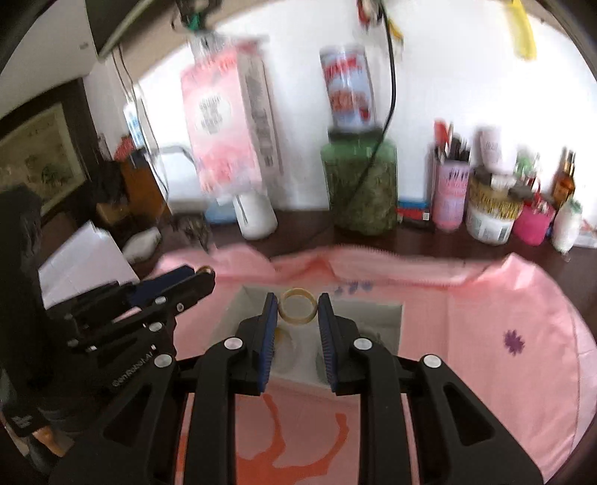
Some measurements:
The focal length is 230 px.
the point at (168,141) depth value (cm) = 50
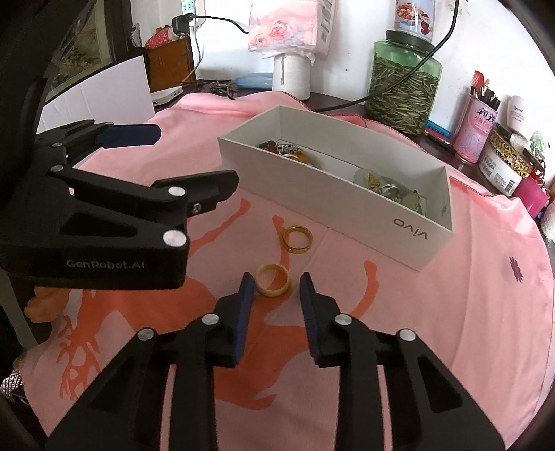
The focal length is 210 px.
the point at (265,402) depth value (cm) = 8
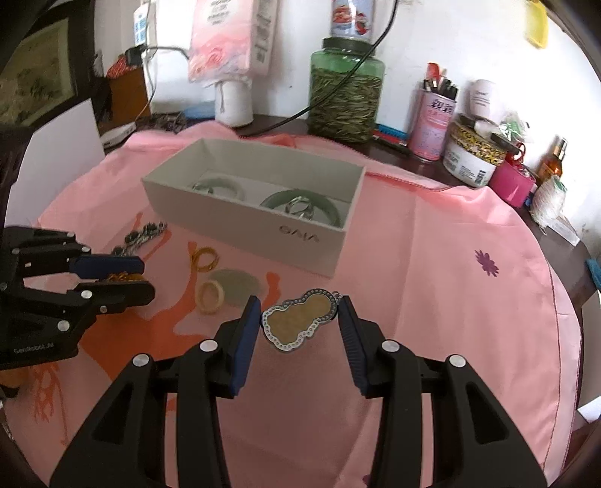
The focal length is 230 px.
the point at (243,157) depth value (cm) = 23
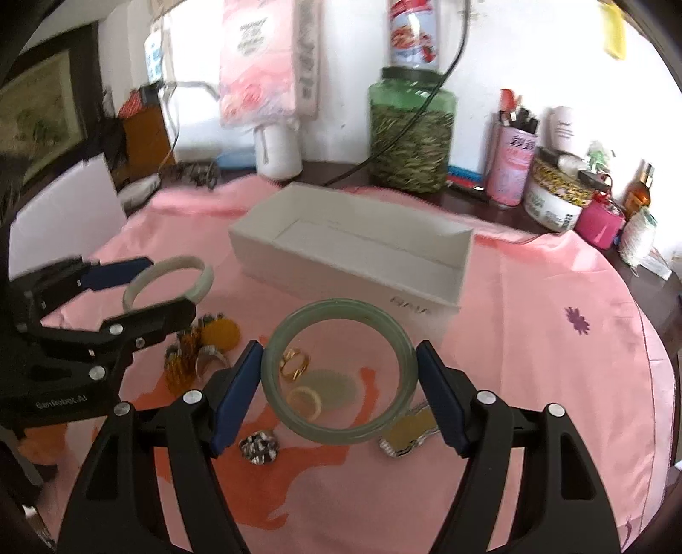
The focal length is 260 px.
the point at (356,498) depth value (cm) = 10
